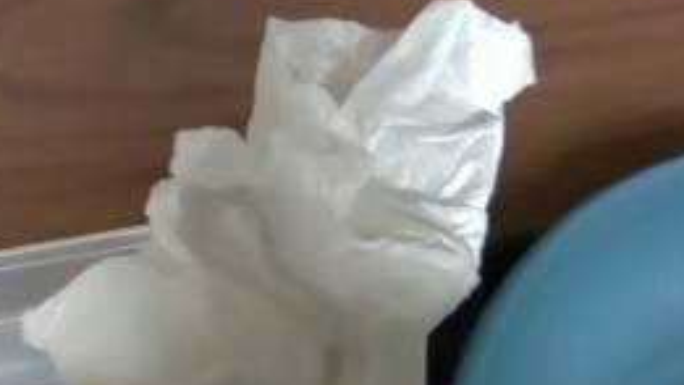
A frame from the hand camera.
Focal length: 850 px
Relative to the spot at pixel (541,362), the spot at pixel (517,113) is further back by 0.062 m.
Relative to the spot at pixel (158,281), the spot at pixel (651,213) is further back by 0.153 m.
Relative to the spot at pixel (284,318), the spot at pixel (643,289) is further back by 0.164 m.
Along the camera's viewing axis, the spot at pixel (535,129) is 0.314 m out.
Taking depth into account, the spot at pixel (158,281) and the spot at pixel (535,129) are 0.231 m apart.
